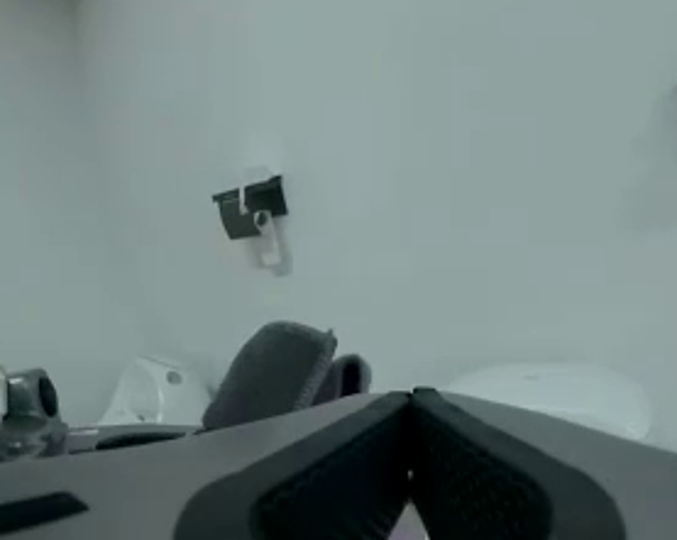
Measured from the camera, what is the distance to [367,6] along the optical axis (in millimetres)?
690

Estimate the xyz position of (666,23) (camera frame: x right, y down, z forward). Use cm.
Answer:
(56.5, -42.5, 39.5)

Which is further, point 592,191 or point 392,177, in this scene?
point 392,177

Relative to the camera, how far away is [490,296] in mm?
763

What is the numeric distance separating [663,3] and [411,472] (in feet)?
2.63

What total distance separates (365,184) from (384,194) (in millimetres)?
54

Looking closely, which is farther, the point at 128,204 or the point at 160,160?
the point at 128,204

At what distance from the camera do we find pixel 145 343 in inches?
67.02

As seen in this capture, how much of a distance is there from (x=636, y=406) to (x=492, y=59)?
26.16 inches

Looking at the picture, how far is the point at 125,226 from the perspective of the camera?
4.996 feet

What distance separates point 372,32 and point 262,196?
486 mm

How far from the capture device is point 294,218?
0.99 m

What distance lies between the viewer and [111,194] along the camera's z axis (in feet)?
5.01

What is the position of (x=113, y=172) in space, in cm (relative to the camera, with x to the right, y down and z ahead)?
(-97.2, -38.4, 146.9)

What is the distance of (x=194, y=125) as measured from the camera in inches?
43.42

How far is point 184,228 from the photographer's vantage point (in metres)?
1.28

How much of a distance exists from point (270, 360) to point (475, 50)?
701mm

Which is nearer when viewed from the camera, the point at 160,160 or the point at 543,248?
the point at 543,248

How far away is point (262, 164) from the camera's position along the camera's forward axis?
99.3 centimetres

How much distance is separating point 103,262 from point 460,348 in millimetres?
1544

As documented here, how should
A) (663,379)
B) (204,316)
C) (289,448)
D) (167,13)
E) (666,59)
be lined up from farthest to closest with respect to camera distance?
(204,316), (167,13), (663,379), (666,59), (289,448)

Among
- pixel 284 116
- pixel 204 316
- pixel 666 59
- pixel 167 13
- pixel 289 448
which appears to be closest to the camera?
pixel 289 448

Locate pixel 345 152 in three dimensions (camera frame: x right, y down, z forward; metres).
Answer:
(0.012, -0.274, 0.840)
